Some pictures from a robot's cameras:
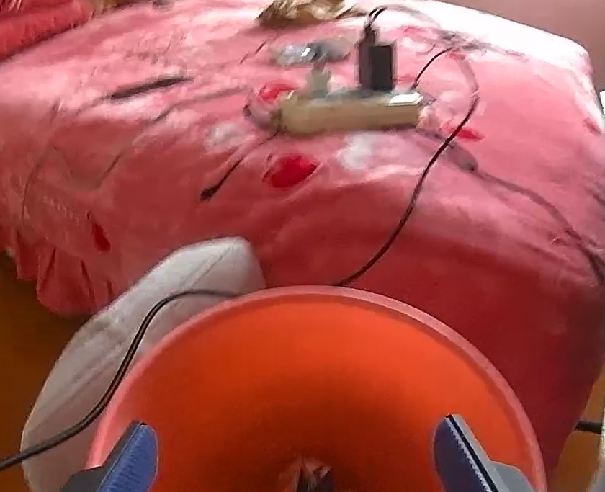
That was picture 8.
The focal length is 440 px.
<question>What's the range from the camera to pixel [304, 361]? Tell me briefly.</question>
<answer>26.9cm, roughly.</answer>
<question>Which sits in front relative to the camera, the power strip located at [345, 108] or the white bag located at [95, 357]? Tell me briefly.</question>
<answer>Pretty sure it's the white bag.</answer>
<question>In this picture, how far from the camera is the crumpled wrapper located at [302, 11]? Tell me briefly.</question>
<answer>Its depth is about 99.9cm.</answer>
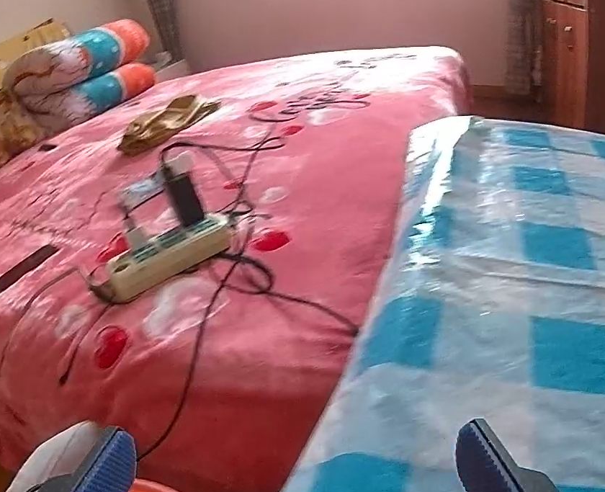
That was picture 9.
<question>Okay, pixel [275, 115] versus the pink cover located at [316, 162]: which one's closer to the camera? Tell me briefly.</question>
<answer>The pink cover located at [316, 162] is in front.</answer>
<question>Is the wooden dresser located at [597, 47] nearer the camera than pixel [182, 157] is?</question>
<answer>No</answer>
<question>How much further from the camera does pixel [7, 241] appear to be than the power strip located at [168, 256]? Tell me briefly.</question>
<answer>Looks like 29.2cm.</answer>
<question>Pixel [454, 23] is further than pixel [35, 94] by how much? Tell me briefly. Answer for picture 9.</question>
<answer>Roughly 67.7cm.</answer>
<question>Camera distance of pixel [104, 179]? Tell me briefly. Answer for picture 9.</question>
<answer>About 96.6cm.</answer>
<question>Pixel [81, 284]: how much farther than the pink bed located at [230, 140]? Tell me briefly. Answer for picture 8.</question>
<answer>17.0cm farther.</answer>
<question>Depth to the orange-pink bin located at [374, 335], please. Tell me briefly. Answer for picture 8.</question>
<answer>It's 24.8cm away.</answer>
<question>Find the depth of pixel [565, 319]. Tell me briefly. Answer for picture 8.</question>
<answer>Roughly 29.8cm.</answer>
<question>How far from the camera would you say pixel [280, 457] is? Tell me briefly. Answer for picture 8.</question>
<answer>The camera is 32.6cm from pixel [280, 457].</answer>
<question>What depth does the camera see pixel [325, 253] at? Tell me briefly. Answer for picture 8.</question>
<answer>Maybe 37.3cm.</answer>
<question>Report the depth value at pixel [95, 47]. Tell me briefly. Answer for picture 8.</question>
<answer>It's roughly 100.6cm from the lens.</answer>
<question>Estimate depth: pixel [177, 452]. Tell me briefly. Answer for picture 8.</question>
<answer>Approximately 24.1cm.</answer>
